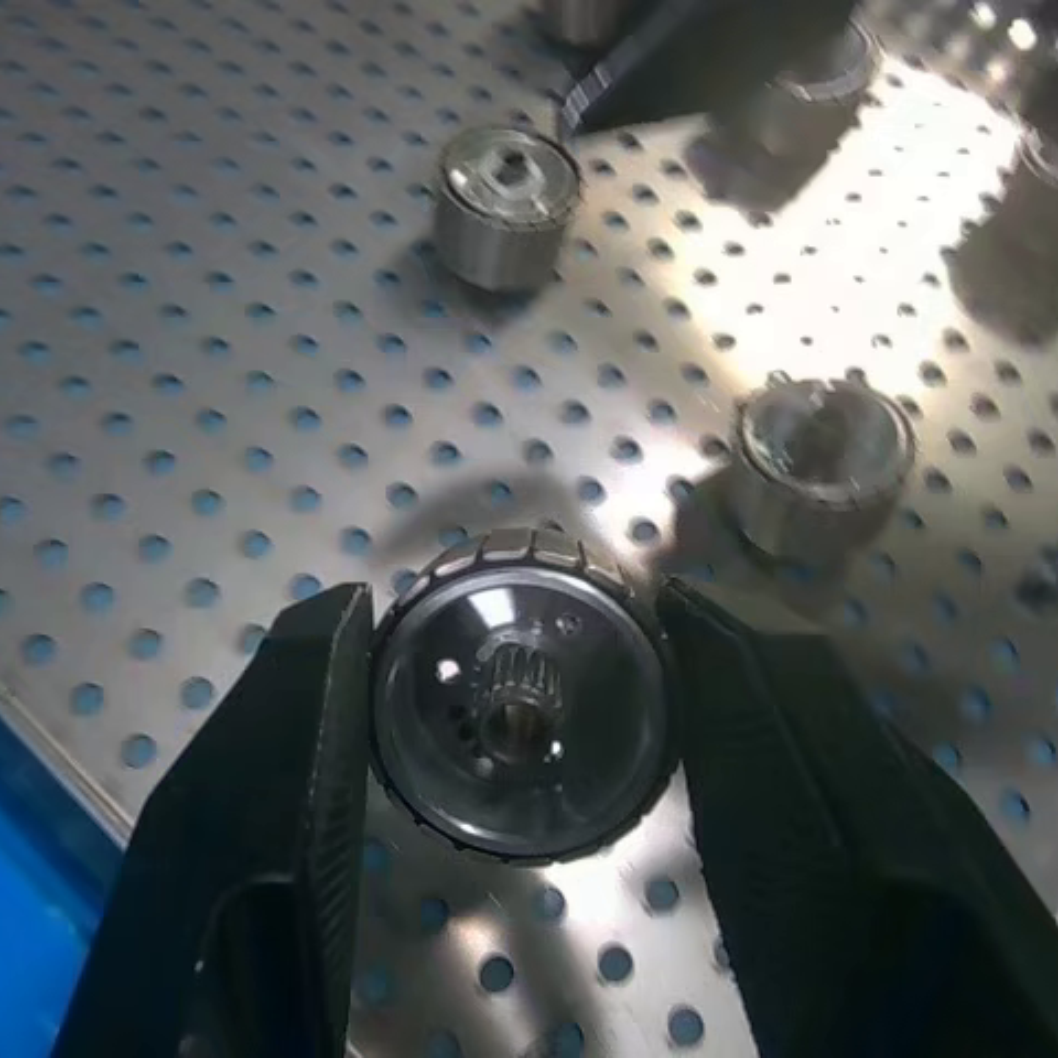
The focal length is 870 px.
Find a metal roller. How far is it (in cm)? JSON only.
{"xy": [512, 186], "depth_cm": 20.5}
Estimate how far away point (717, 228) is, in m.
0.241
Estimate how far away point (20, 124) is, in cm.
24.9
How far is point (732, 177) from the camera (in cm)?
25.1
